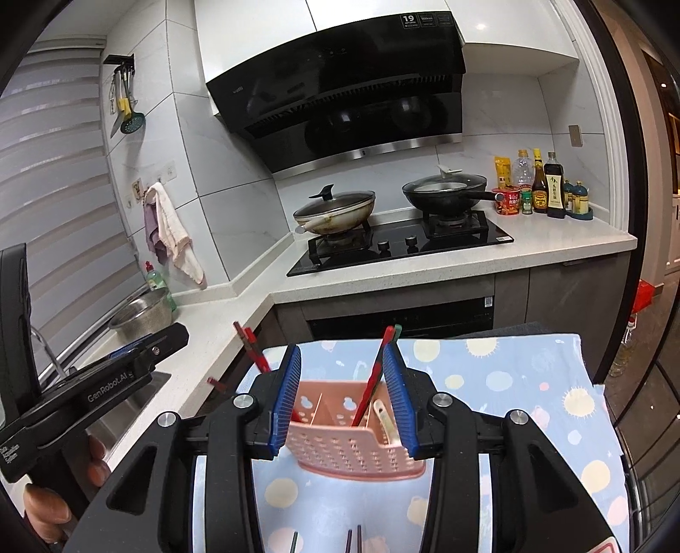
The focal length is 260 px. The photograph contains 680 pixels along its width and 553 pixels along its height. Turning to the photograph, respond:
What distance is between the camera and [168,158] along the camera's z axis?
663mm

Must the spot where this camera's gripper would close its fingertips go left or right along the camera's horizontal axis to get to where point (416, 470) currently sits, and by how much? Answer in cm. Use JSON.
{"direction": "right", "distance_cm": 9.6}

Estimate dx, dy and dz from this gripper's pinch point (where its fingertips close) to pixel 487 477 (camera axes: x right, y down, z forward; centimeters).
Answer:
(18.8, 21.0, 10.5)

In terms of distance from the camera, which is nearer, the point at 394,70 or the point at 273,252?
the point at 394,70

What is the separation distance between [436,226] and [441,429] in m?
0.945

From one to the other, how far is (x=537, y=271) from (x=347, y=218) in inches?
25.39

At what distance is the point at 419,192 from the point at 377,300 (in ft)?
1.269

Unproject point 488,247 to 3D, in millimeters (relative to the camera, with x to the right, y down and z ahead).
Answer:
(443, -117, 705)

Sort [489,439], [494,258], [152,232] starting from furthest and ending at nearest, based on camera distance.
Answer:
[152,232] → [494,258] → [489,439]

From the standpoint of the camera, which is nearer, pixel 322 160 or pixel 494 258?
pixel 494 258

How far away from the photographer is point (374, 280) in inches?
28.47

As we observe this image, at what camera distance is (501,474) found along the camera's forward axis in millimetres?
52

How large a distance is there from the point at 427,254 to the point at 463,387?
467 mm

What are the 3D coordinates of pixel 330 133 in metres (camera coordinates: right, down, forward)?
(-0.046, -0.637, 0.970)

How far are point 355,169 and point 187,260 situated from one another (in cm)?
82.4

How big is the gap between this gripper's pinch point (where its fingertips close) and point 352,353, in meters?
0.410

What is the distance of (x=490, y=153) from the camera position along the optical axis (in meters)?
0.972

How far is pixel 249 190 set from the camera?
39.42 inches

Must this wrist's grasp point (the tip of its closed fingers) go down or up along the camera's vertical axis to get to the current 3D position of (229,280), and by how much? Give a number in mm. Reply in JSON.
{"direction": "up", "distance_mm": 55}

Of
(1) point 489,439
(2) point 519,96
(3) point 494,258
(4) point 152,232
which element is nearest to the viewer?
(1) point 489,439

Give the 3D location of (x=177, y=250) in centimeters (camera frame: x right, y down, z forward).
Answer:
(-55.2, -11.9, 76.1)

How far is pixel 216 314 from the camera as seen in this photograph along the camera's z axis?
761 mm

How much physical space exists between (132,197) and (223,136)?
1.448 feet

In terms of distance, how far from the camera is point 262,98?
2.420ft

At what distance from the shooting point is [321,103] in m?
0.801

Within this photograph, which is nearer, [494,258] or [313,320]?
[494,258]

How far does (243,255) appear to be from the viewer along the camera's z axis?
36.47 inches
